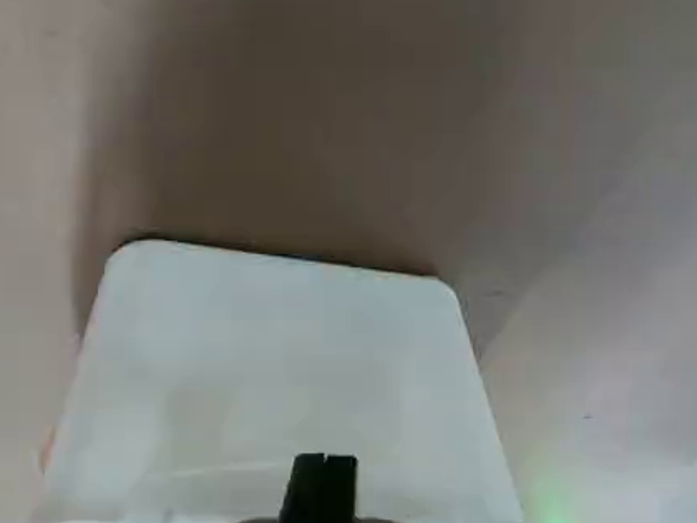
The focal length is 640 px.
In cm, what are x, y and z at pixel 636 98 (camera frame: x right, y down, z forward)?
(8.9, -5.0, 19.4)

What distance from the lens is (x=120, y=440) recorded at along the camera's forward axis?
17.0cm

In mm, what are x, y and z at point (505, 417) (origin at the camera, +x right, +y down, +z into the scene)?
(87, 87, 357)

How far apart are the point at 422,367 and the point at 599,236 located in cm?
8.9

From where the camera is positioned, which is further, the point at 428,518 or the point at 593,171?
the point at 593,171

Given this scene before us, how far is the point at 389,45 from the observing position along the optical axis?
6.90 inches

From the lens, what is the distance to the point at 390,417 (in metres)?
0.197

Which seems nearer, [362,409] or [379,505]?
[379,505]

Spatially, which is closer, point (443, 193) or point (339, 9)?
point (339, 9)

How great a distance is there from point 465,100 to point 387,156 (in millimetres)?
31

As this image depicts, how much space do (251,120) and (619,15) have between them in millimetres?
108

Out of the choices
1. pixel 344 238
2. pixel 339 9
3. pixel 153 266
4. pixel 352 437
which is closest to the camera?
pixel 339 9

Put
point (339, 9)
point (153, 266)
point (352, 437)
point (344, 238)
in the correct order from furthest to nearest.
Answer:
point (344, 238)
point (153, 266)
point (352, 437)
point (339, 9)

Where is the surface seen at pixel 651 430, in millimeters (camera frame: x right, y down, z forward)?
(185, 104, 386)

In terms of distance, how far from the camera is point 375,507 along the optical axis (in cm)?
17.4

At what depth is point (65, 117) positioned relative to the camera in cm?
18.6

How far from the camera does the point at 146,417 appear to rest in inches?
6.94

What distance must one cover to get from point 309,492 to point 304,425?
57 mm

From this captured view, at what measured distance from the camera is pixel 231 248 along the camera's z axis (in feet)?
0.769

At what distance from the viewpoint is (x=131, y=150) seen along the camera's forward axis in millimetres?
197

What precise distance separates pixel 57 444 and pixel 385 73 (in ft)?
0.441

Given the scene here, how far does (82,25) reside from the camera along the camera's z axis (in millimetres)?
165

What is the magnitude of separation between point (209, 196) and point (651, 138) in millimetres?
147
